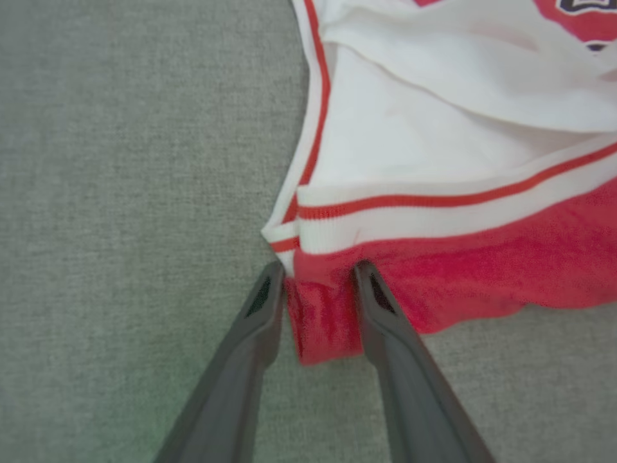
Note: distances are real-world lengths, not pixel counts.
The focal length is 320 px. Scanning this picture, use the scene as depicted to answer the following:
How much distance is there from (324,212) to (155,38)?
0.291ft

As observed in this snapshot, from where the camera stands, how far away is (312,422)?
9.1cm

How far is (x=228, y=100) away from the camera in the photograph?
0.338 ft

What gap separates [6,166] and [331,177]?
0.328 ft

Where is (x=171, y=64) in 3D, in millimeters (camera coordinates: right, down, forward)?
(-47, -58, 106)

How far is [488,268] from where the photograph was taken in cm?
10.0

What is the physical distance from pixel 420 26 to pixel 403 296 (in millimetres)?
96

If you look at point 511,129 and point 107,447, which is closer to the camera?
point 107,447

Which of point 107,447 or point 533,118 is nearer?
point 107,447

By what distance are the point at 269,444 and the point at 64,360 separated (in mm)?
61

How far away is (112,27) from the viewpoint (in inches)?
4.37

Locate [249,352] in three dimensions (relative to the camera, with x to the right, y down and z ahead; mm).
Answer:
(-12, 25, 65)

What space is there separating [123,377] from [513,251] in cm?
12.4

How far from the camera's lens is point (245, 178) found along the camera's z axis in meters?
0.097

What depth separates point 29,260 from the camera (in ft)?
0.289

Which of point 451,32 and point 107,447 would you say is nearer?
point 107,447

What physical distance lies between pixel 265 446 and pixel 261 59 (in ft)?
0.401

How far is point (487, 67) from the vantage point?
0.110 meters

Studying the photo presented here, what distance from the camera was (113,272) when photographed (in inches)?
3.52

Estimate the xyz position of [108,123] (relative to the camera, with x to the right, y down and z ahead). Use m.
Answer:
(-0.064, -0.034, 0.099)

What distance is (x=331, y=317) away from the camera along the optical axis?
0.305 ft
